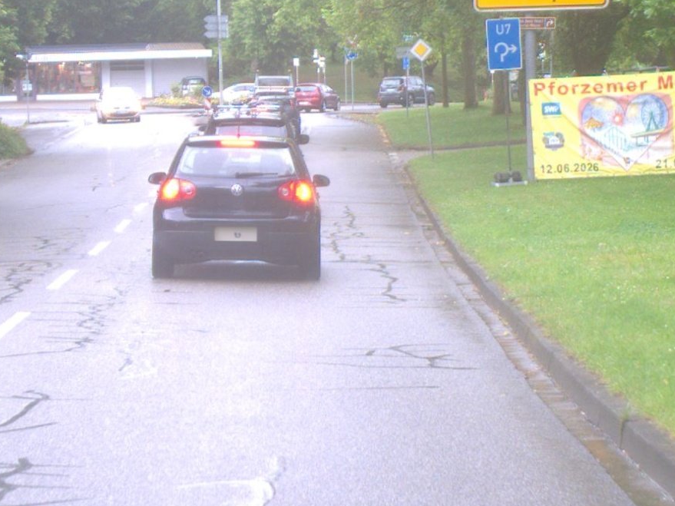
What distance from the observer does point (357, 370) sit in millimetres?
16967

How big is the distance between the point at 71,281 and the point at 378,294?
3.14 meters

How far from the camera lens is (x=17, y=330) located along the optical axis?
1982cm

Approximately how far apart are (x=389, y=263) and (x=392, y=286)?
3.62m

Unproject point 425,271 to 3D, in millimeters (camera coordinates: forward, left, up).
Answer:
(27609, -923, -191)

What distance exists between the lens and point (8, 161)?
216 feet

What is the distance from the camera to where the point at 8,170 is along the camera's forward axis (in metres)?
62.0

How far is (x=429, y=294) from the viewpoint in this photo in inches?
957

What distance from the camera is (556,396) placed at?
1553 centimetres

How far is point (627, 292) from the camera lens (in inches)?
823

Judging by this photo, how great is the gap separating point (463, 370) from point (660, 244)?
10775 mm

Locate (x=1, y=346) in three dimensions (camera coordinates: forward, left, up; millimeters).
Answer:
(18356, 2347, -648)

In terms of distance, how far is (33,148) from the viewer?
250 feet

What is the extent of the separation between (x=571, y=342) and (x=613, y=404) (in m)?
2.65

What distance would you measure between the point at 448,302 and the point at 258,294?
1.80m

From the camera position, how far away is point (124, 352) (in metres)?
17.9

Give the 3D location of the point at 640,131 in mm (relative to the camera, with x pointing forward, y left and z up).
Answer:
(46196, -5318, 2119)
